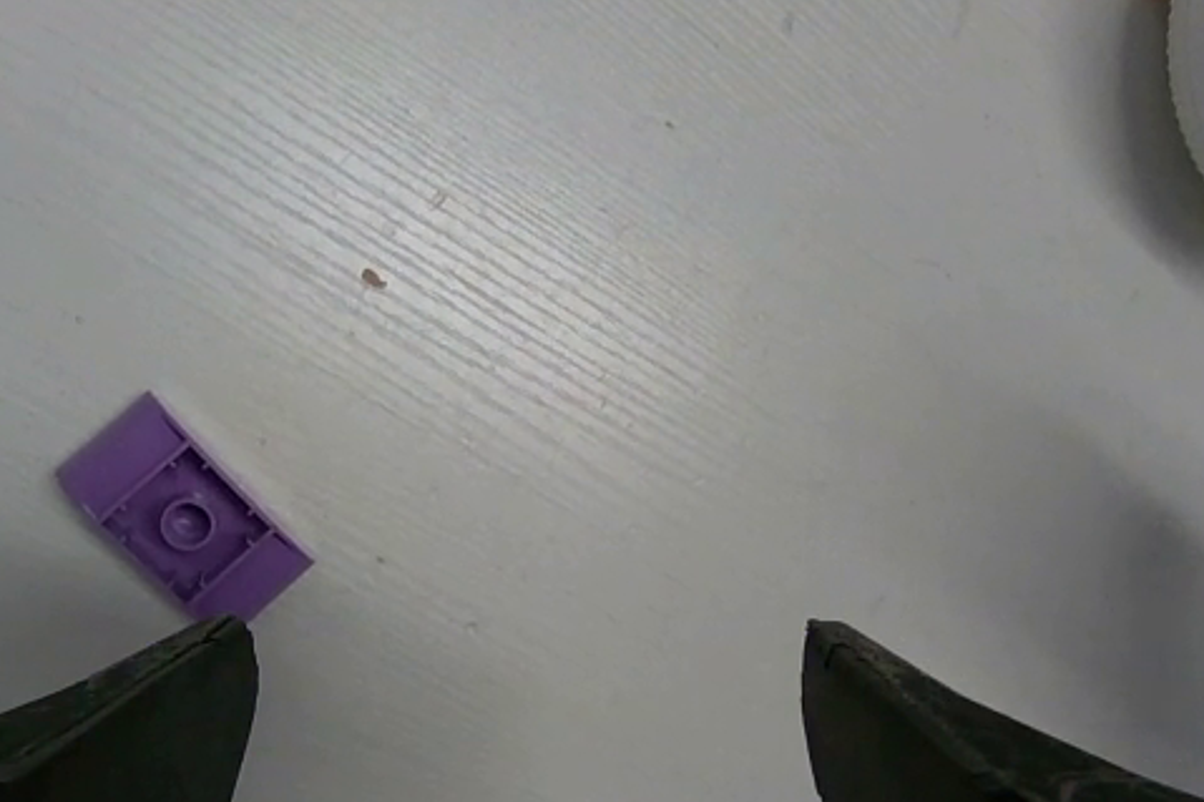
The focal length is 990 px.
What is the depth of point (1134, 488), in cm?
37.4
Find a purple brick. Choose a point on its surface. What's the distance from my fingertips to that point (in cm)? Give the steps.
Where the fingertips would meet: at (523, 641), depth ≈ 14.9 cm
Purple brick: at (144, 481), depth ≈ 24.5 cm
Forward = object depth − fingertip depth = 24.5 − 14.9 = 9.6 cm
Right of the fingertips ≈ -9.8 cm
Down from the fingertips ≈ -2.9 cm
Total distance = √(forward² + right² + down²) = √(9.6² + (-9.8)² + (-2.9)²) = 14.0 cm
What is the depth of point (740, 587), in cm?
32.5
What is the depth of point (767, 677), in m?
0.333
